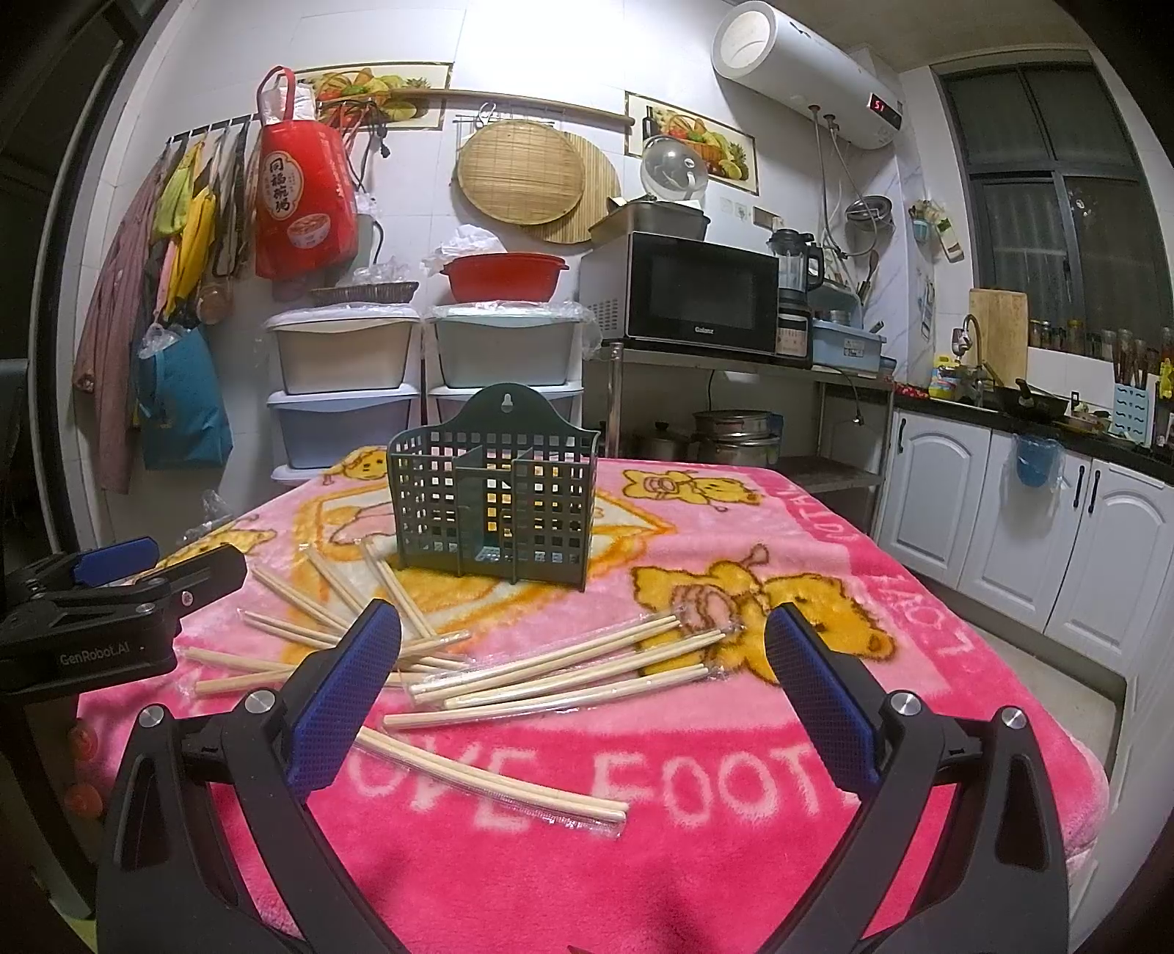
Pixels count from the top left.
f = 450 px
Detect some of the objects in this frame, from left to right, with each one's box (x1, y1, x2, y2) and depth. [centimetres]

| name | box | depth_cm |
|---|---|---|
| red bag | [255, 66, 357, 280] | 75.2 |
| plastic storage box | [265, 304, 420, 395] | 81.2 |
| plastic storage box | [267, 386, 419, 470] | 83.4 |
| dark green plastic basket | [387, 384, 599, 590] | 36.1 |
| plastic storage box | [425, 303, 583, 388] | 88.4 |
| plastic storage box | [428, 384, 583, 427] | 92.2 |
| red plastic basin | [442, 252, 569, 303] | 89.6 |
| wooden cutting board | [456, 120, 585, 225] | 106.5 |
| wooden cutting board | [525, 133, 621, 244] | 117.1 |
| black microwave oven | [579, 232, 811, 366] | 95.9 |
| stainless steel pot | [634, 421, 690, 462] | 129.6 |
| stainless steel pot | [693, 410, 774, 442] | 117.8 |
| stainless steel pot | [698, 434, 781, 468] | 116.7 |
| black blender | [768, 228, 824, 368] | 113.4 |
| plastic storage box | [812, 320, 886, 374] | 127.9 |

